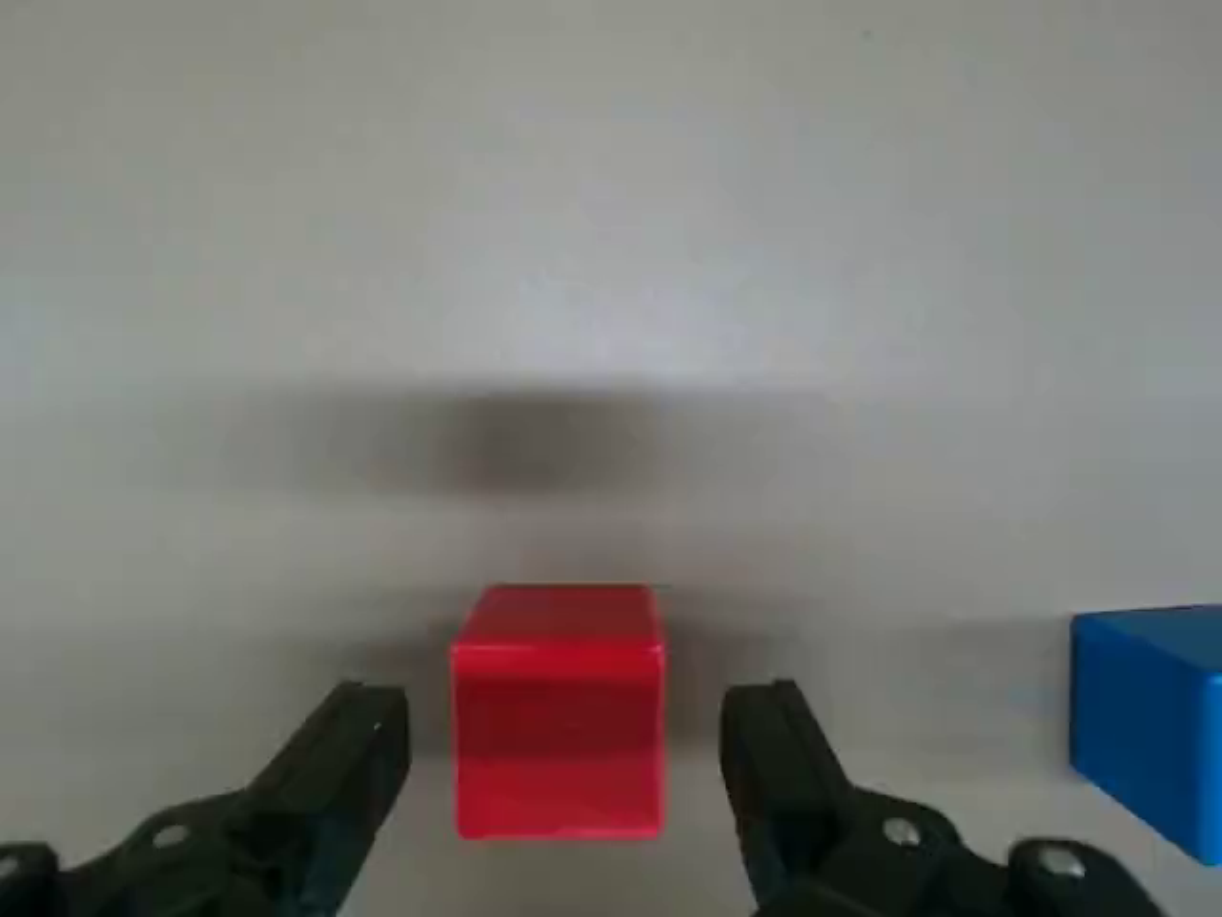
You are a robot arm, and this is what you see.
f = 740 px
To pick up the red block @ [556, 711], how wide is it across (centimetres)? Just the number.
4.9
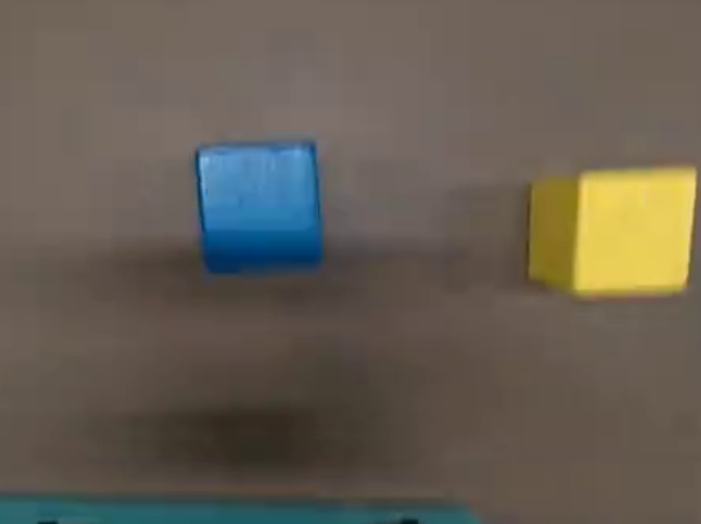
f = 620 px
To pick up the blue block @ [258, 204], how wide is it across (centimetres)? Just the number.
5.1
